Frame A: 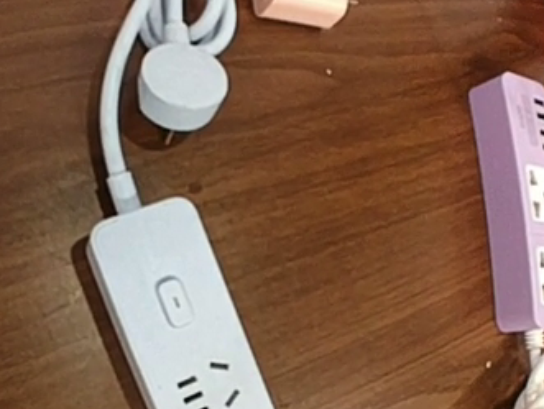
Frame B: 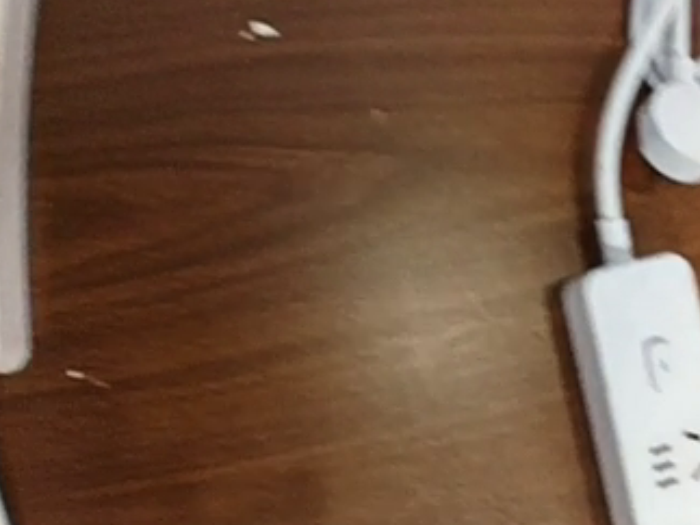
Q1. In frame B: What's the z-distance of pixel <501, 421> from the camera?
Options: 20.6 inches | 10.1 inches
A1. 10.1 inches

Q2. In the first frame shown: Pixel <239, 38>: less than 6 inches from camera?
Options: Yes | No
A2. No

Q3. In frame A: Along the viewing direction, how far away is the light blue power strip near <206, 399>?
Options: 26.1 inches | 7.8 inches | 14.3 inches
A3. 7.8 inches

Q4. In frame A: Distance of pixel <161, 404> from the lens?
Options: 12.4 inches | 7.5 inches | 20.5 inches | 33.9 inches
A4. 7.5 inches

